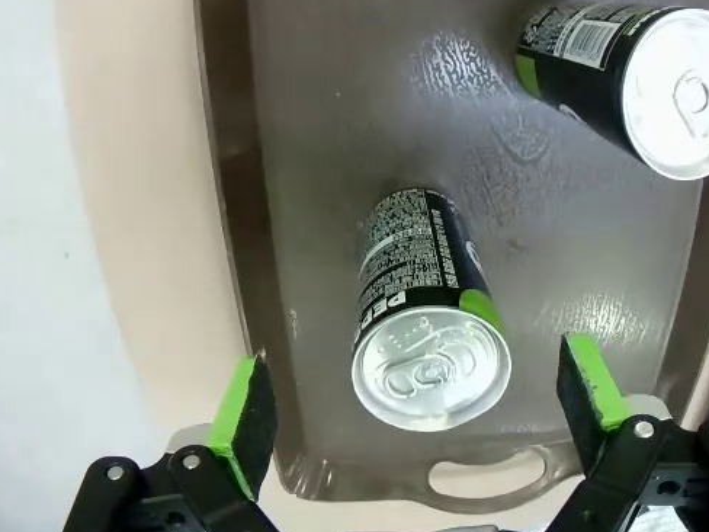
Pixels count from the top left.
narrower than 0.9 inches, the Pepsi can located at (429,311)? No
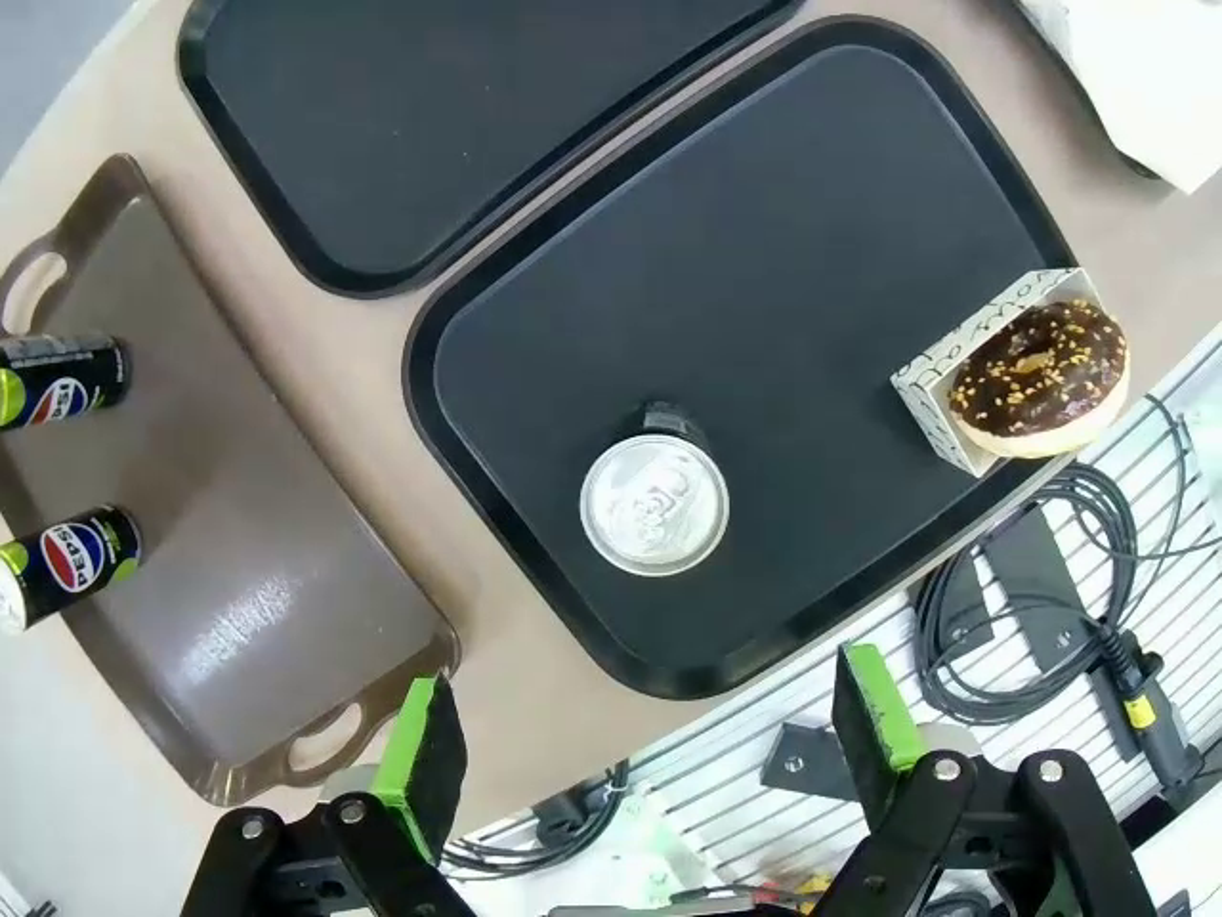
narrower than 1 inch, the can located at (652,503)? No
